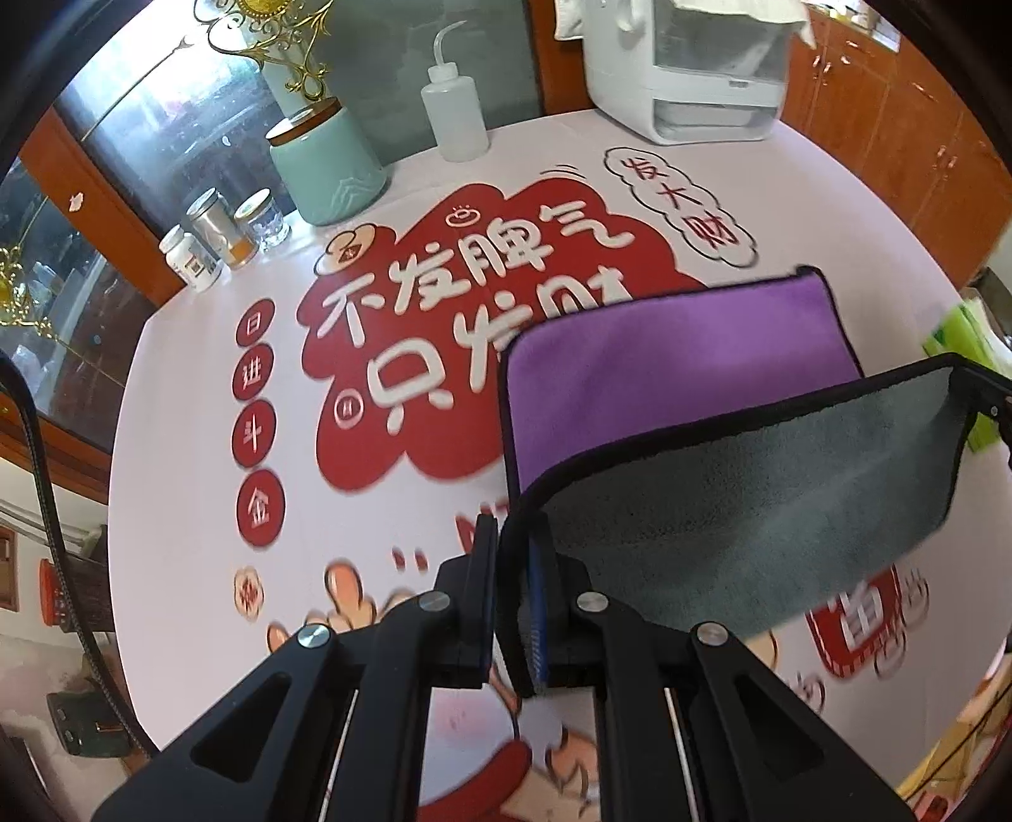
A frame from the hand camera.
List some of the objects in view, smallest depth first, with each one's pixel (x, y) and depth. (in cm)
1. purple cloth: [577, 383], 24.7 cm
2. white plastic bottle: [451, 101], 31.3 cm
3. silver lidded jar: [209, 215], 31.7 cm
4. small glass jar: [260, 216], 35.2 cm

